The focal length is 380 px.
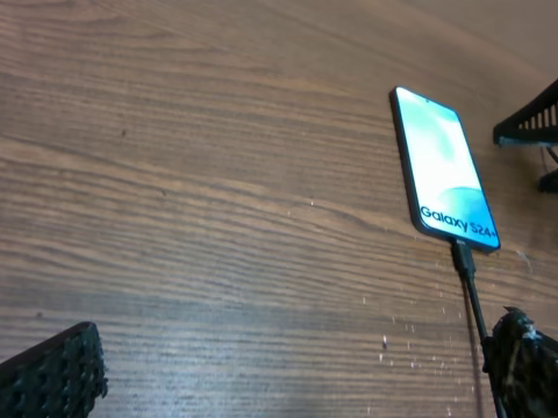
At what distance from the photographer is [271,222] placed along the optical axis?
21.2 centimetres

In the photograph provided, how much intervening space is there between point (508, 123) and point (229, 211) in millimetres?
256

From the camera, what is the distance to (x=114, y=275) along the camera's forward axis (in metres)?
0.163

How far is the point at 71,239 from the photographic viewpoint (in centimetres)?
16.4

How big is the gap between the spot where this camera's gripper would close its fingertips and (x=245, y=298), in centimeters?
8.8

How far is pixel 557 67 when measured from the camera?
613 mm

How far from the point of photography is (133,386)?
0.144 m

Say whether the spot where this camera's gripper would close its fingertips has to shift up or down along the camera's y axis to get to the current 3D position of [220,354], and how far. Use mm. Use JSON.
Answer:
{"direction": "down", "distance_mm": 29}

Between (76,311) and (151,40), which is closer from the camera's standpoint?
(76,311)

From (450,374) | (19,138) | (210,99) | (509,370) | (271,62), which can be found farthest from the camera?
(271,62)

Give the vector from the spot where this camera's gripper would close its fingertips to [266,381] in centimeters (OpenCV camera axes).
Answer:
(-0.6, 4.2, 6.9)

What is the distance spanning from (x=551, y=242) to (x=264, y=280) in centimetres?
27.9

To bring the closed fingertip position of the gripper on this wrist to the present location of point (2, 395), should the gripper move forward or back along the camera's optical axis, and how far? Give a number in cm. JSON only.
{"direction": "back", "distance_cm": 2.9}

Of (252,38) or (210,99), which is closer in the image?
(210,99)

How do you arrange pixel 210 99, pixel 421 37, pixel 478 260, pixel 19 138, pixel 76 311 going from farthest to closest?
pixel 421 37
pixel 478 260
pixel 210 99
pixel 19 138
pixel 76 311

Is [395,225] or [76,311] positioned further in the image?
[395,225]

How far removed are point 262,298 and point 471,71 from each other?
0.430 meters

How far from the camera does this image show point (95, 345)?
0.308 feet

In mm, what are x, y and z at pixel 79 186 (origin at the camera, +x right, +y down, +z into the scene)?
(-93, -11, 178)

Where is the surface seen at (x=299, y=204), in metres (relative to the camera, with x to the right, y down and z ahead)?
(0.012, -0.002, 0.227)

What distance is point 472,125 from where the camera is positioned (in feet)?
1.249

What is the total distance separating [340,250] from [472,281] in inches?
3.85

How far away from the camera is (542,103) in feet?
0.962

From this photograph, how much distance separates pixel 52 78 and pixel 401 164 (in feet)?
0.778

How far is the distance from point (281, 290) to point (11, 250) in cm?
11.9

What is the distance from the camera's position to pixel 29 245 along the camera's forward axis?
0.512 ft

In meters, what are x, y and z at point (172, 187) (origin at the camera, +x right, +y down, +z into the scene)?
(-0.055, -0.011, 0.198)
